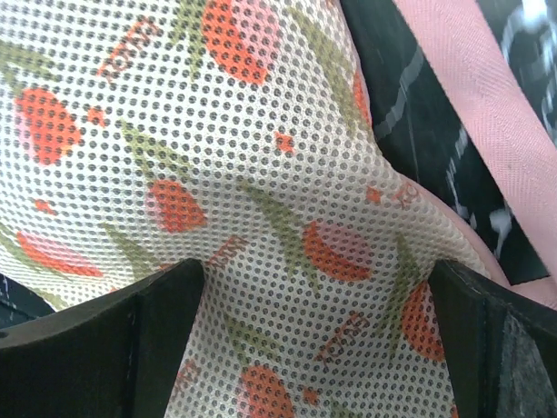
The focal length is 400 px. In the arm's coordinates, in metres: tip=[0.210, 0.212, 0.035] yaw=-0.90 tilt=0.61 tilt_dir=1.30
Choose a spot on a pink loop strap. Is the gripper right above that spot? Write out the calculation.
Pink loop strap: at (554, 213)
Spot straight below the gripper: (315, 267)
Error right in the picture ≈ 0.079 m
Error up in the picture ≈ 0.027 m
Picture right, in the arm's axes = (cos(yaw), sin(yaw)) = (cos(-0.90), sin(-0.90)) = (0.622, -0.783)
Picture up, in the arm's axes = (-sin(yaw), cos(yaw)) = (0.783, 0.622)
Move = error right * picture right + error up * picture up = 0.079 * (0.622, -0.783) + 0.027 * (0.783, 0.622) = (0.070, -0.045) m
Target = tip + move = (0.210, 0.212) + (0.070, -0.045) = (0.280, 0.167) m
Distance to move = sqrt(0.070^2 + (-0.045)^2) = 0.083 m
Lined up (within 0.02 m)? 0.083 >= 0.02, so no
